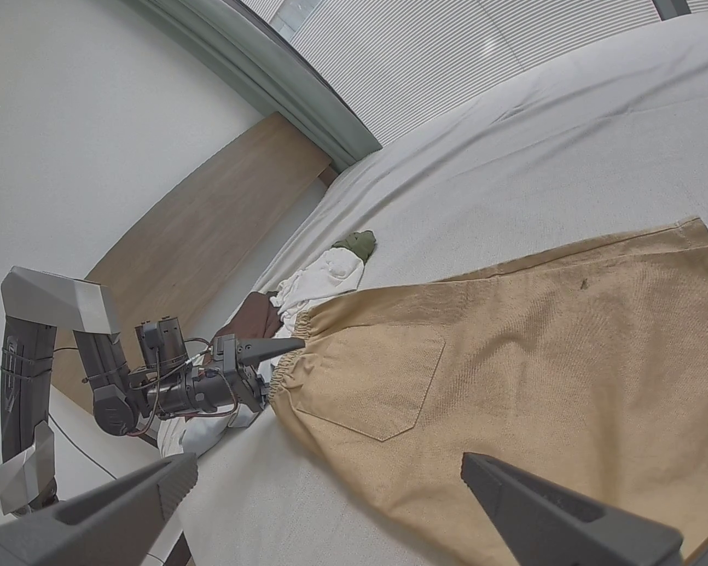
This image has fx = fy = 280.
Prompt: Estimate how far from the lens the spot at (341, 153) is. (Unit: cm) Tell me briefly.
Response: About 138.5 cm.

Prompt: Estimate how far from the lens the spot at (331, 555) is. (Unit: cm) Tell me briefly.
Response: About 17.4 cm.

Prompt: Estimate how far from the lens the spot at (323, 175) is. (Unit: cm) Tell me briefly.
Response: About 143.9 cm.

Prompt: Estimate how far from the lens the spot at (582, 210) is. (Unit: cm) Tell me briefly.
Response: About 25.7 cm.

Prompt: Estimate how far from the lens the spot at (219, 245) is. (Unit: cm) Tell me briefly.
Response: About 100.5 cm.

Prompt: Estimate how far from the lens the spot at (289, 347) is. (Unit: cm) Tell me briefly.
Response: About 30.5 cm.

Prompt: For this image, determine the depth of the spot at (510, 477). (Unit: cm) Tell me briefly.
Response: 6.4 cm or so.

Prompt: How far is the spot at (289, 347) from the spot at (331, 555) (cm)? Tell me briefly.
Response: Around 21.1 cm.

